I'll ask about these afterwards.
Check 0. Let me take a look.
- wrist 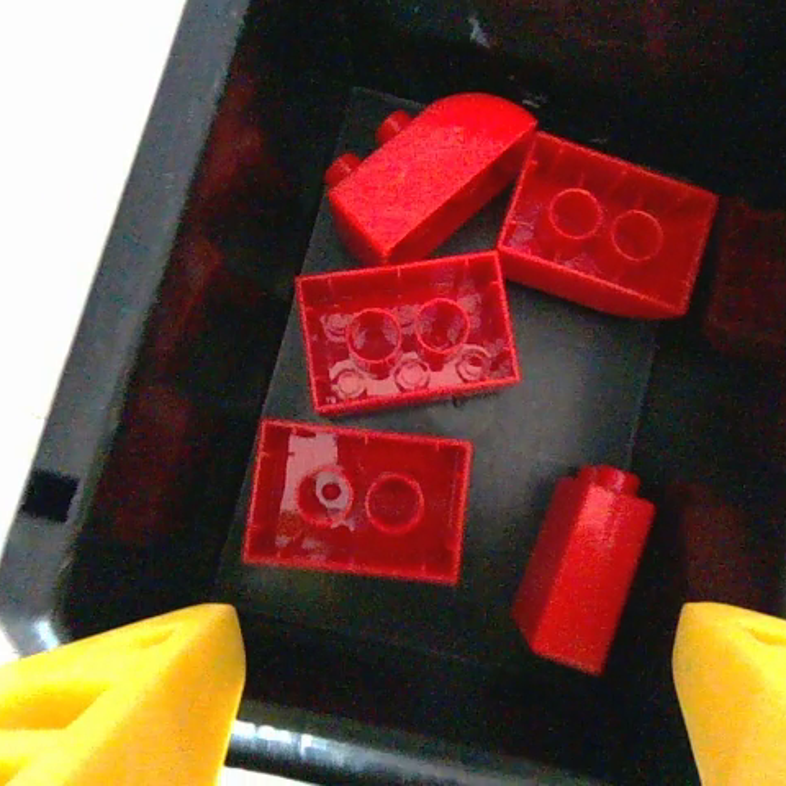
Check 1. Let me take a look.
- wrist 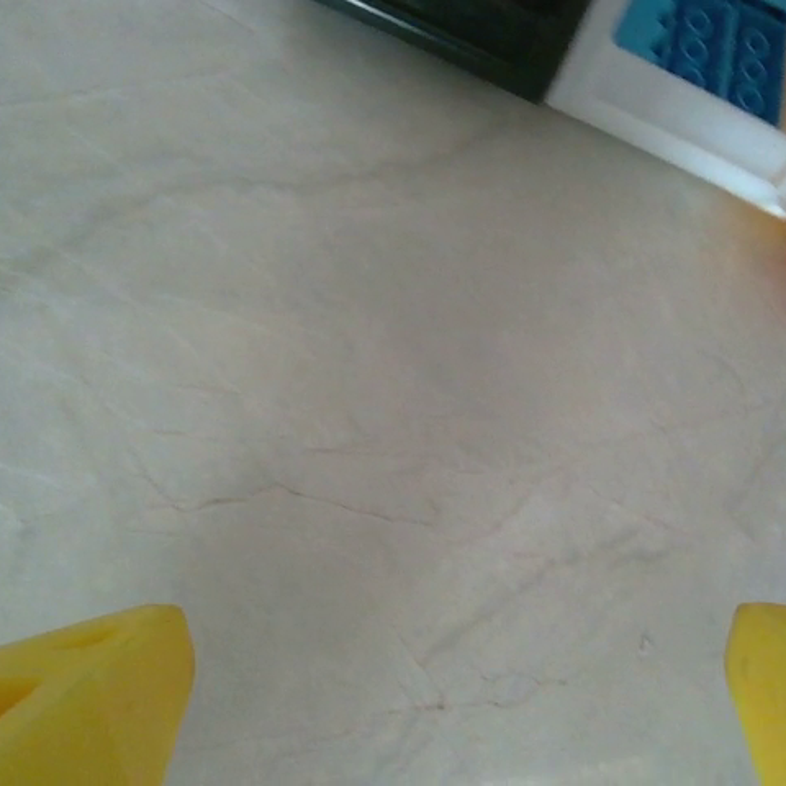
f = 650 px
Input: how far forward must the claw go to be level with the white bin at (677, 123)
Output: 20.8 centimetres
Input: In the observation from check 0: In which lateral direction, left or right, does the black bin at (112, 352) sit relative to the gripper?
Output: left
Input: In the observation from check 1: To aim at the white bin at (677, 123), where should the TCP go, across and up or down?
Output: 8.9 centimetres to the right / 5.8 centimetres up
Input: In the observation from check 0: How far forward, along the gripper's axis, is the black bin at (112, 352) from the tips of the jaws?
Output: 2.0 centimetres
